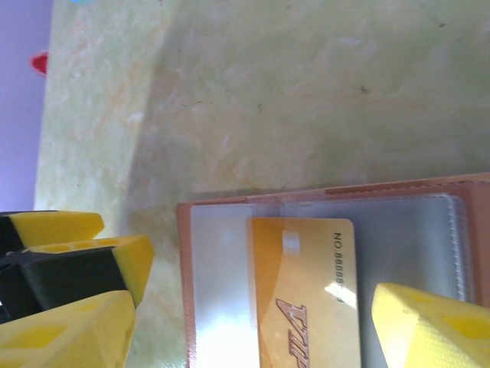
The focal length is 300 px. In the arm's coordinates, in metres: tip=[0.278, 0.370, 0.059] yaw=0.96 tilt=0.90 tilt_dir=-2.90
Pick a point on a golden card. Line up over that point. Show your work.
Golden card: pixel (303, 256)
Going straight down, the gripper lands at: (312, 282)
Offset right in the picture ≈ -0.004 m
Offset up in the picture ≈ 0.009 m
Picture right, in the arm's axes = (cos(yaw), sin(yaw)) = (cos(0.96), sin(0.96)) = (0.574, 0.819)
Picture up, in the arm's axes = (-sin(yaw), cos(yaw)) = (-0.819, 0.574)
Move = offset right × picture right + offset up × picture up = -0.004 × (0.574, 0.819) + 0.009 × (-0.819, 0.574) = (-0.010, 0.002) m
New position = tip + move = (0.278, 0.370) + (-0.010, 0.002) = (0.268, 0.372) m
Length of the move = √((-0.010)² + 0.002²) = 0.010 m
Lined up to begin with (within 0.02 m)? 0.010 < 0.02, so yes
